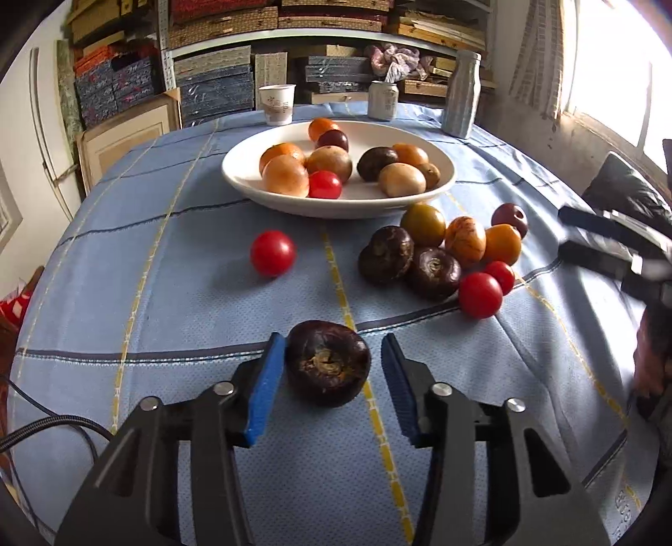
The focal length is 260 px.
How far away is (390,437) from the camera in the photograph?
10.9cm

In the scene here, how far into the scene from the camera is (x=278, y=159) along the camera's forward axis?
0.617ft

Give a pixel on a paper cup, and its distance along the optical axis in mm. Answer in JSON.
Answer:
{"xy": [276, 103], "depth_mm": 412}

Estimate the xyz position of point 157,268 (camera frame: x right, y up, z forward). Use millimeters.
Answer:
(-149, 7, 184)

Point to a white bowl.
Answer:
(239, 177)

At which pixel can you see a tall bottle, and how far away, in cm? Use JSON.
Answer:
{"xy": [460, 95], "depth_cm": 39.3}

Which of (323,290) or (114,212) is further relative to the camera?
(114,212)

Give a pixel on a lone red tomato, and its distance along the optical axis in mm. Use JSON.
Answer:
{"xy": [273, 253], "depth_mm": 161}

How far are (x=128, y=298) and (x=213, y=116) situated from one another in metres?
1.310

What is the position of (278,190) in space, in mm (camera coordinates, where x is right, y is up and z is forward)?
(-41, 67, 188)

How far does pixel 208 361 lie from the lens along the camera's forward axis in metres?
0.135

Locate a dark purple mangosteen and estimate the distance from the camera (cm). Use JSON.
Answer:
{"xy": [328, 363], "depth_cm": 11.2}

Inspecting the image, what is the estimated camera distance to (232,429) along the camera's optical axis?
62 mm

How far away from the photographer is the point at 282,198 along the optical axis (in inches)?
7.08

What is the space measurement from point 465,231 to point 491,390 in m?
0.112

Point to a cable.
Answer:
(52,422)

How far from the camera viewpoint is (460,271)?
16.6 centimetres

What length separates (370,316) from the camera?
0.161 meters

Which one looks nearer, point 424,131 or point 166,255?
point 166,255

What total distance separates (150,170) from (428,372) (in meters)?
0.469

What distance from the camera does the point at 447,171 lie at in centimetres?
24.0

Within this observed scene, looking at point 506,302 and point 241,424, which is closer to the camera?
point 241,424

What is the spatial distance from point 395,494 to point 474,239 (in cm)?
16.9
